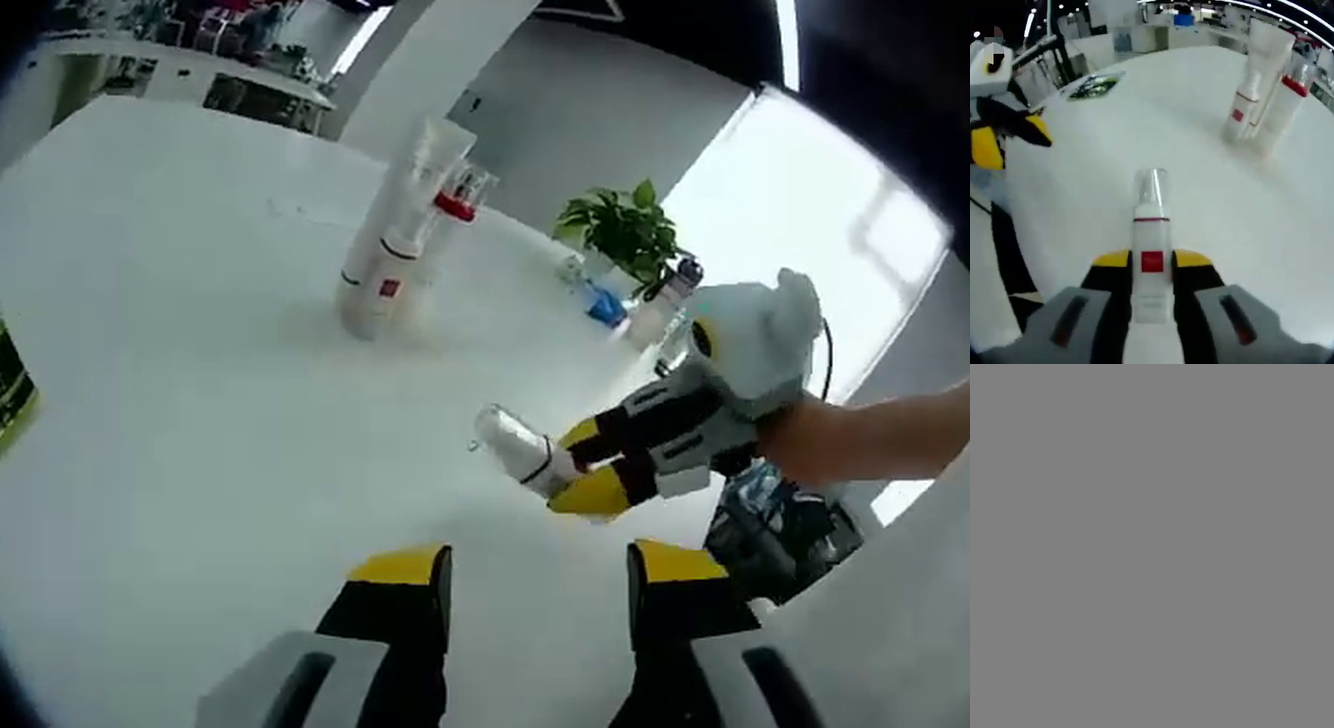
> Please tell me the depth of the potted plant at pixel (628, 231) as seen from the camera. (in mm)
978 millimetres
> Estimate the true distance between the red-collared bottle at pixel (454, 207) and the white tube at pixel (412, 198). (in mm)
44 millimetres
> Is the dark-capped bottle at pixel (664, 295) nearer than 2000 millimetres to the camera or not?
yes
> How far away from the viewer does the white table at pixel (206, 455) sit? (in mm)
159 millimetres
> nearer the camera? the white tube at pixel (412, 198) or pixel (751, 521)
the white tube at pixel (412, 198)
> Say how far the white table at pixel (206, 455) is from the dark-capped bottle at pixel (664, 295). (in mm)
957 millimetres
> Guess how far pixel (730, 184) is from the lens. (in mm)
1953 millimetres
